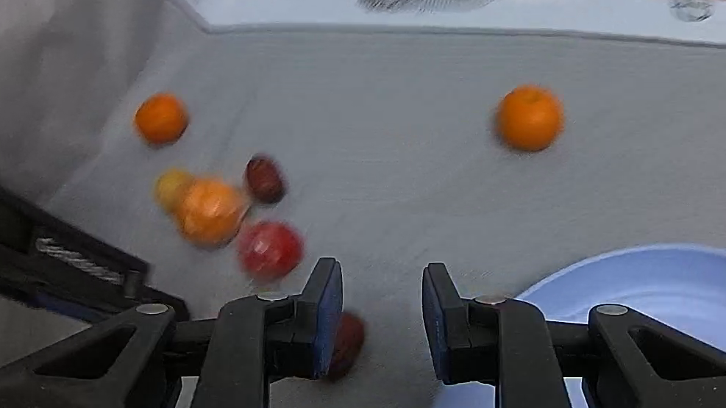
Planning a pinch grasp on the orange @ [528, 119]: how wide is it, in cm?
In reality, the orange @ [528, 119] is 4.0 centimeters wide.
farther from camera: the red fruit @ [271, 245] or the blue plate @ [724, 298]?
Comparing how far the red fruit @ [271, 245] and the blue plate @ [724, 298] are from the camera, the farther is the red fruit.
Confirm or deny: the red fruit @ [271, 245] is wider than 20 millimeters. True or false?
True
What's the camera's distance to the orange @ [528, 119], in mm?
Measured from the camera, the orange @ [528, 119] is 307 millimeters away.
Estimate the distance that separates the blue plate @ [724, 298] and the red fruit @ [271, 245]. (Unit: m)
The segment joining the blue plate @ [724, 298] and the red fruit @ [271, 245] has a length of 0.222 meters.
